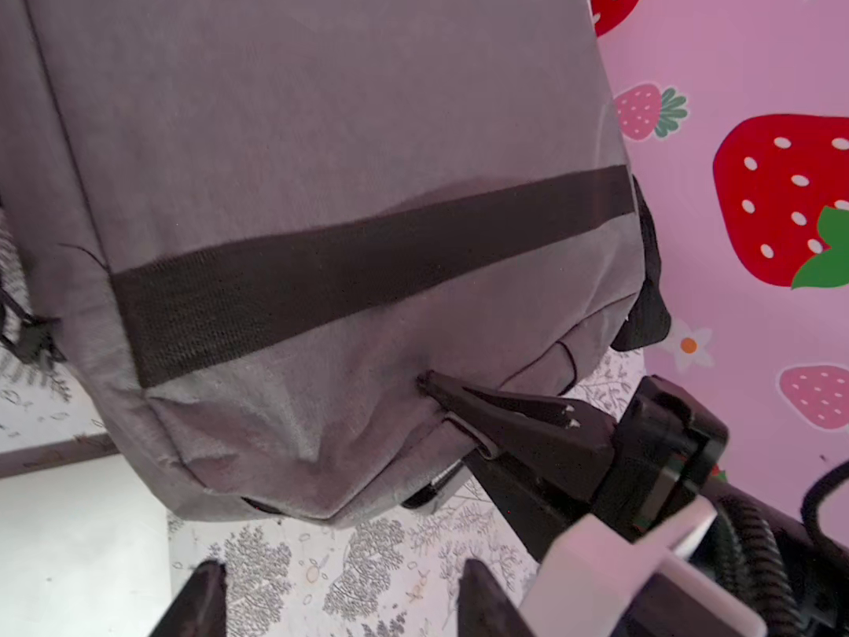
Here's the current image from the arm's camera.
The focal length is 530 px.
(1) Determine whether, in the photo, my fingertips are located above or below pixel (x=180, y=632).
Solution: above
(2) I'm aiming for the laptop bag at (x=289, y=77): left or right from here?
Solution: left
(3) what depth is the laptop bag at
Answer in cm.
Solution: around 21.8 centimetres
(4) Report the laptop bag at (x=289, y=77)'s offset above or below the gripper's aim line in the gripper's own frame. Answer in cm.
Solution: up 5.8 centimetres
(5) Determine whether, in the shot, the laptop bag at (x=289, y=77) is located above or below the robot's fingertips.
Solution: above
